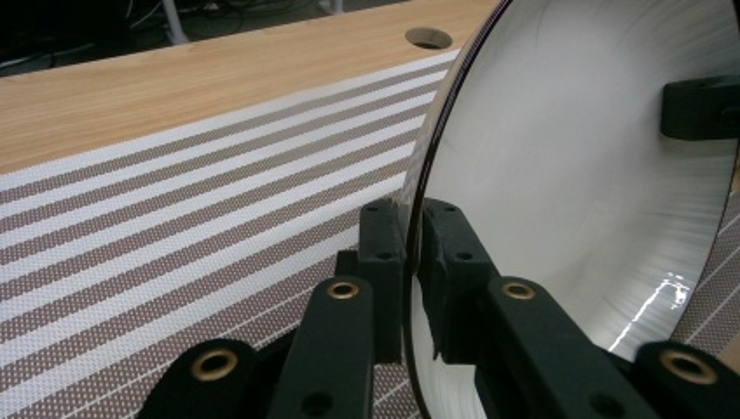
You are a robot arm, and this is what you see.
**Distance from the surface at column 442, row 56 to the surface at column 11, row 250? Report lengths in mm. Tell me briefly.**
352 mm

**How far into the scene is the surface at column 562, row 255, counting from the camera? Report lengths in mm. Tell me briefly.**
Close to 169 mm.

**Give a pixel on a plate, and its distance along the optical axis in mm.**
column 576, row 175, 162 mm

**What's the depth of the mat at column 175, row 236 in this frame? Report lengths in mm. Tell me briefly.**
Approximately 210 mm.

